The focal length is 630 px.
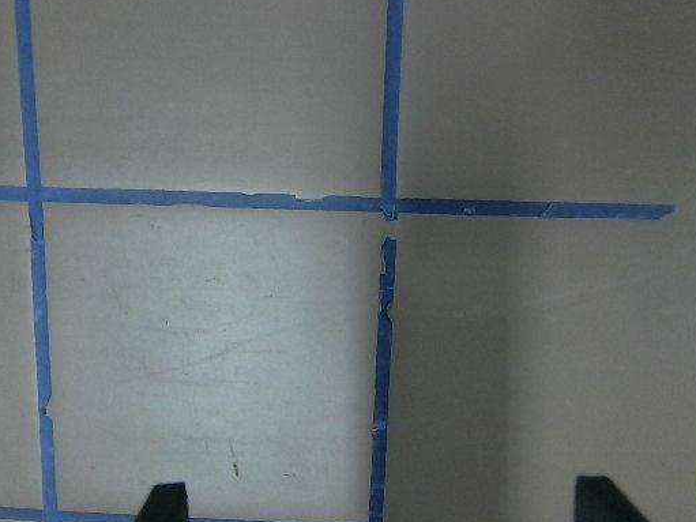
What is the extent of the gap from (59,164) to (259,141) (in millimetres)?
136

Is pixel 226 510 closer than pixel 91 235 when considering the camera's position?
No

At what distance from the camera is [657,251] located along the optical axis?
424 millimetres

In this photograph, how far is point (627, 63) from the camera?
0.404 metres

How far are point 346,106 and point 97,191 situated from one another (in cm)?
17.6

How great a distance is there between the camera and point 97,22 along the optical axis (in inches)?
15.84

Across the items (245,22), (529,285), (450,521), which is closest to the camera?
(245,22)

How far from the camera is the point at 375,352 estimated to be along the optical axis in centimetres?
43.8

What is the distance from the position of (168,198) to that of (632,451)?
36.7 centimetres

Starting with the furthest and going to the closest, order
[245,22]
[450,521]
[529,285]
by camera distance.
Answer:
[450,521], [529,285], [245,22]

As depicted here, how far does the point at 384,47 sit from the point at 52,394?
333 millimetres

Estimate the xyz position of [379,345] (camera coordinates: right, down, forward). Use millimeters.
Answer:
(22, 58, 437)

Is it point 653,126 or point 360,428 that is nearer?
point 653,126

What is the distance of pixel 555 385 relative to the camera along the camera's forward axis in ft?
1.447

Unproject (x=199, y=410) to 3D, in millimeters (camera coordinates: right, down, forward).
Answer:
(-106, 107, 447)

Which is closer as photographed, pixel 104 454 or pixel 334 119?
pixel 334 119

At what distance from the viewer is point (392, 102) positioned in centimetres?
41.0

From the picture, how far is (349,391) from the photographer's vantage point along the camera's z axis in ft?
1.454

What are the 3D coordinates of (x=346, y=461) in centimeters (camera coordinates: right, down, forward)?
(-0.1, 14.4, 45.2)

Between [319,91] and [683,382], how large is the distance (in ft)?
1.035

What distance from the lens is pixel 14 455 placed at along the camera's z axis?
0.454m

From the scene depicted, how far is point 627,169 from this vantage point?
41.6 cm

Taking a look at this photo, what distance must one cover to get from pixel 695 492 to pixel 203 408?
354 millimetres
